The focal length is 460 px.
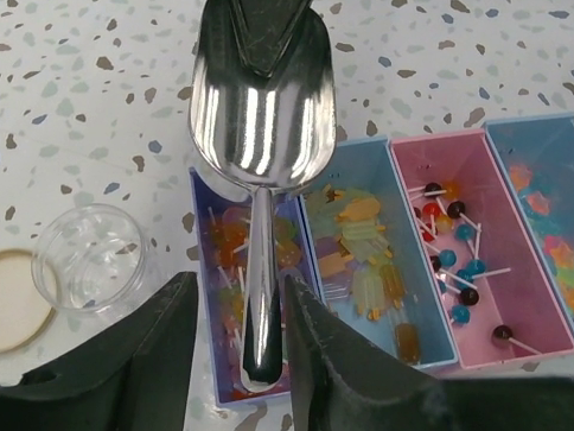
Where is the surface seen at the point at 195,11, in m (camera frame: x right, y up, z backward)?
(-0.106, 0.234, -0.521)

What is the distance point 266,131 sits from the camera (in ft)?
0.565

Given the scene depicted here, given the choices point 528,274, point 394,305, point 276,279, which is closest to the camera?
point 276,279

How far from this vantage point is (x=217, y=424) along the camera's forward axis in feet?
1.086

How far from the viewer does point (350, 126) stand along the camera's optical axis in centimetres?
45.1

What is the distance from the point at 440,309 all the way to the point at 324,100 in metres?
0.175

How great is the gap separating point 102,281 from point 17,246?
0.087 meters

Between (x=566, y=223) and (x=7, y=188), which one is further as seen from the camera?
(x=7, y=188)

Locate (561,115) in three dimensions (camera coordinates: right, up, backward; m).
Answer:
(0.212, 0.077, -0.364)

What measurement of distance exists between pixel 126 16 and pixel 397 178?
37.7 cm

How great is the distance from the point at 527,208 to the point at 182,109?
330 millimetres

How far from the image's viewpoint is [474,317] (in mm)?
366

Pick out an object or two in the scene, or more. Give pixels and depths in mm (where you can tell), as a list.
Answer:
- bowl (260,108): 177 mm
- small clear round jar (94,259)

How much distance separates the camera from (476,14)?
522 mm

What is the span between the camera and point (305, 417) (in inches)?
3.21

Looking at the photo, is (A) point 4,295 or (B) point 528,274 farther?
(A) point 4,295

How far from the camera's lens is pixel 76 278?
376 mm

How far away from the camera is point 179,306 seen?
110mm
